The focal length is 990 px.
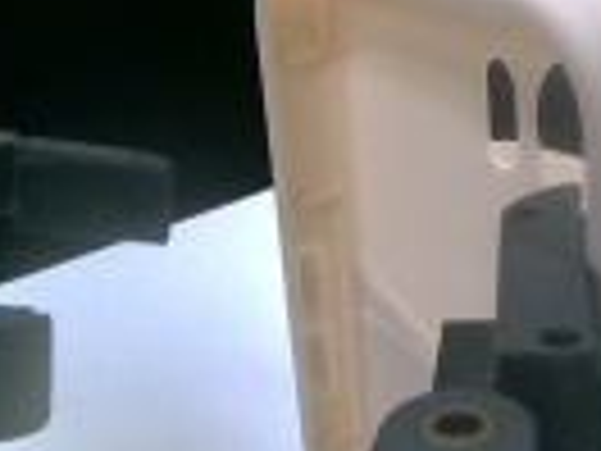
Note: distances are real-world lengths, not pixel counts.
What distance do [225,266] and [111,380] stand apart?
0.111 m

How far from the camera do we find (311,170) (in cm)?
21.0

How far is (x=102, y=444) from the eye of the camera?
418mm

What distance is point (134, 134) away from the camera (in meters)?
1.524

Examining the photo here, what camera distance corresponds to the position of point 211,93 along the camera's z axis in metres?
1.581

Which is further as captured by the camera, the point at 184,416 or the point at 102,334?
the point at 102,334

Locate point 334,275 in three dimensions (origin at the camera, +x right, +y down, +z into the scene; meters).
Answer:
(0.008, 0.011, 0.217)

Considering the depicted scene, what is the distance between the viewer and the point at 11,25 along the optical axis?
138.8 centimetres

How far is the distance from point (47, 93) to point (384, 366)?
129.2 cm

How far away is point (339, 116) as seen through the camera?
20.1 centimetres

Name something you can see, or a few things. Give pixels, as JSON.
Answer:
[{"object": "case", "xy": [489, 230]}]

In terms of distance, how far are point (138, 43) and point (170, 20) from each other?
6.0 cm

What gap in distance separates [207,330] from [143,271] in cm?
9.2

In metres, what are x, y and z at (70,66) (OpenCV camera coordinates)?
(-0.298, -0.216, 1.444)

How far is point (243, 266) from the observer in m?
0.552

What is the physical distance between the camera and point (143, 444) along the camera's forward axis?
41.2 cm
